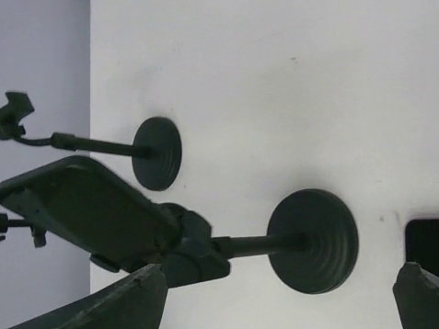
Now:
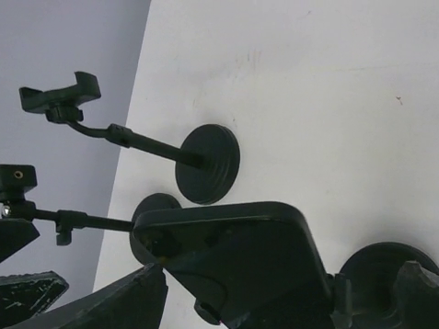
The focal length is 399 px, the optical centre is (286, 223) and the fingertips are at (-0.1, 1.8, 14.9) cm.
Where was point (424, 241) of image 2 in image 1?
[330, 182]
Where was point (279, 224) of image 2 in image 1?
[79, 171]
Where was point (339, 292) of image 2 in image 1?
[187, 225]
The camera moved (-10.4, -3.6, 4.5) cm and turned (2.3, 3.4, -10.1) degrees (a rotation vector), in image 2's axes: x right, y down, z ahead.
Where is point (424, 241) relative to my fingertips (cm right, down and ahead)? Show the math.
In image 1: (330, 182)
Lens distortion: small
Without the rotation = (330, 182) rotated by (-2.3, -3.4, 10.1) degrees = (311, 204)
Parallax in x = 311 - 424 = -113 px
Pixels from centre = 311 - 286 = 25 px
Depth = (focal length * move right - pixels from centre * move ahead) / parallax = (399 * (-10.4) - 25 * 4.5) / (-113) = (-4149.6 - 112.5) / (-113) = -4262.1 / (-113) = 37.7 cm
Right of the camera = (x - centre x) * depth / focal length = (424 - 286) * 37.7 / 399 = 13.0 cm
Down from the camera = (y - centre y) * depth / focal length = (241 - 223) * 37.7 / 399 = 1.7 cm
From the fingertips = (right, down, depth) - fingertips = (13.0, 1.7, 37.7) - (-0.1, 1.8, 14.9) = (13.1, -0.1, 22.8) cm
Would closing now pinch that exact spot? no
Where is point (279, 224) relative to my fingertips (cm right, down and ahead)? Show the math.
In image 1: (79, 171)
Lens distortion: small
Without the rotation = (79, 171) rotated by (-2.3, -3.4, 10.1) degrees = (61, 147)
Parallax in x = 61 - 279 = -218 px
Pixels from centre = 61 - 286 = -225 px
Depth = (focal length * move right - pixels from centre * move ahead) / parallax = (399 * (-10.4) - (-225) * 4.5) / (-218) = (-4149.6 - (-1012.5)) / (-218) = -3137.1 / (-218) = 14.4 cm
Right of the camera = (x - centre x) * depth / focal length = (279 - 286) * 14.4 / 399 = -0.3 cm
Down from the camera = (y - centre y) * depth / focal length = (224 - 223) * 14.4 / 399 = 0.0 cm
From the fingertips = (right, down, depth) - fingertips = (-0.3, 0.0, 14.4) - (-0.1, 1.8, 14.9) = (-0.2, -1.8, -0.5) cm
Would closing now pinch that exact spot? maybe
